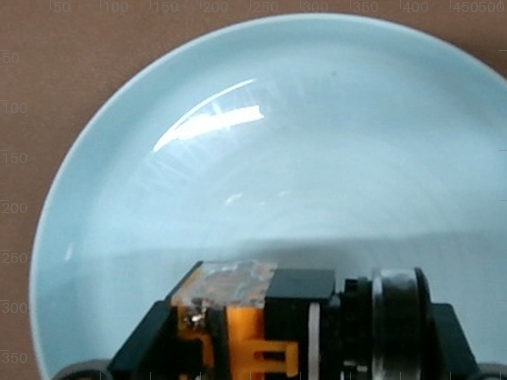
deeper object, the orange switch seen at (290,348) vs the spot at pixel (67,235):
the spot at pixel (67,235)
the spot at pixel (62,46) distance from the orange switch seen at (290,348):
13.4cm
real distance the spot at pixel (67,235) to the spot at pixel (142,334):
6.8cm
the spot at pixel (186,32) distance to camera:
19.5cm
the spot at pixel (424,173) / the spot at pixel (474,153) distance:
1.8cm
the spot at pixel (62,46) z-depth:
20.4cm
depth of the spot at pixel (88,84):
20.4cm
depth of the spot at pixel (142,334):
14.5cm
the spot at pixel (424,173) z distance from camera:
18.0cm
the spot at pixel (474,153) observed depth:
17.5cm
